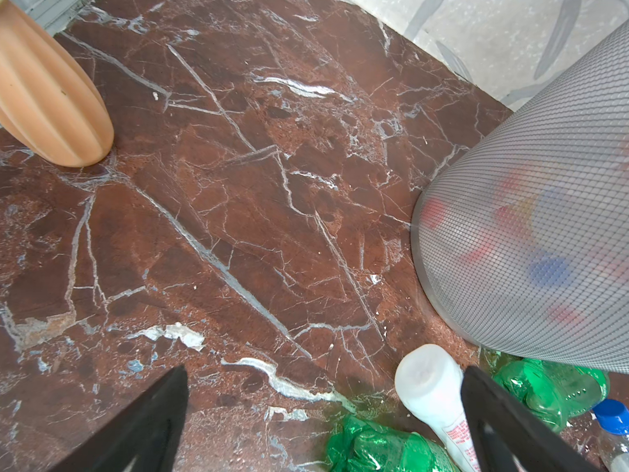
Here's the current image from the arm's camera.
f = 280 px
side offset from the jaws to the terracotta vase: 17 centimeters left
forward gap from the gripper tips along the gripper's pointing direction to the terracotta vase: 12 centimeters
in-hand camera vertical offset from the gripper's centerline to the crushed green bottle located at x=367, y=449: 14 centimeters down
the crushed green bottle located at x=367, y=449 side-to-side offset from the gripper axis: 3 centimeters right
Own-frame vertical gripper shift toward the terracotta vase: up
end effector approach offset of the crushed green bottle located at x=367, y=449: 5 centimeters
